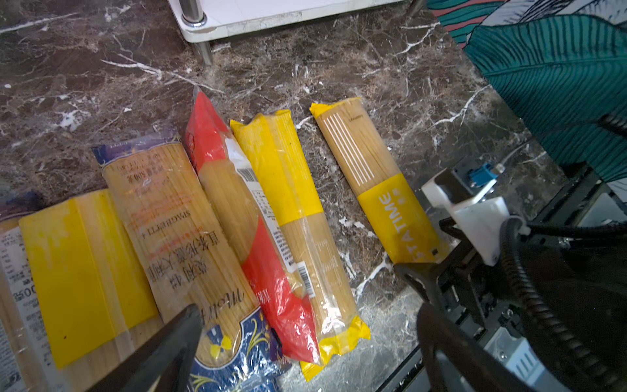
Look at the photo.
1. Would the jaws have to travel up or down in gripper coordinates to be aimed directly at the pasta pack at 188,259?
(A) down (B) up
A
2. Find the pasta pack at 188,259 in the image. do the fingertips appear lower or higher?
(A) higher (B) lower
B
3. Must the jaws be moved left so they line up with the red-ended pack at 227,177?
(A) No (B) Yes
B
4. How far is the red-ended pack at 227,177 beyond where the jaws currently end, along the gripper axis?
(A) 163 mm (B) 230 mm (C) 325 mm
A
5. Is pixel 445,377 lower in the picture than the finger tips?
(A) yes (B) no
A
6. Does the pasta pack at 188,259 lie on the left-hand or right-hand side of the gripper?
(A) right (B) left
B
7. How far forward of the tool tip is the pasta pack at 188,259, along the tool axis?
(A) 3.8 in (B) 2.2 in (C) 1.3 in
A
